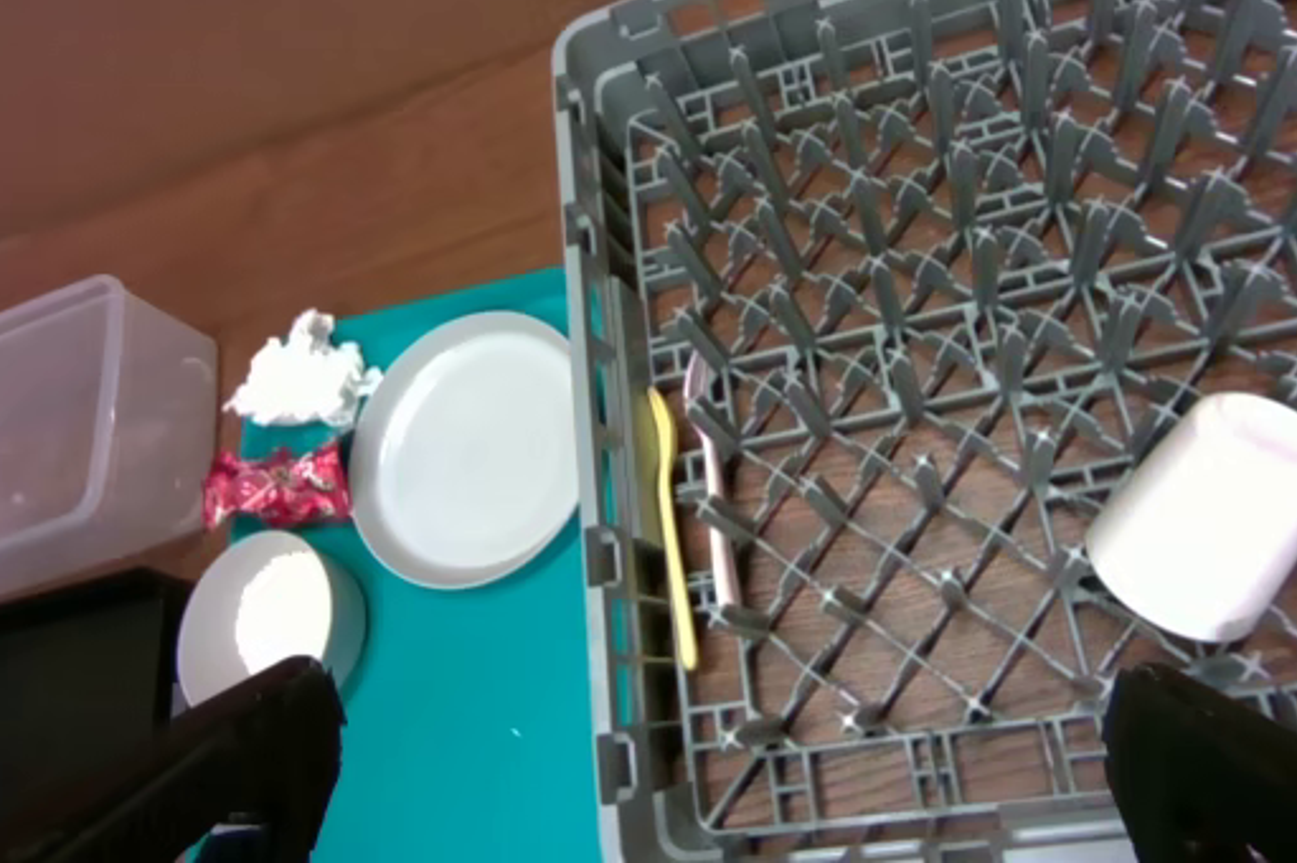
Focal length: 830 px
[request] Give an estimate of the overall length of the white cup located at (1199, 534).
a. 4.0 cm
b. 16.0 cm
c. 6.4 cm
d. 10.1 cm
[reply] d. 10.1 cm
[request] How much is the distance from the yellow utensil located at (658, 402) to the white cup located at (1199, 534)?
a. 12.8 cm
b. 27.7 cm
[reply] b. 27.7 cm
[request] Tell me how far into the scene the white cup located at (1199, 534) sits, measured from the camera.
a. 32.7 cm
b. 70.4 cm
[reply] a. 32.7 cm
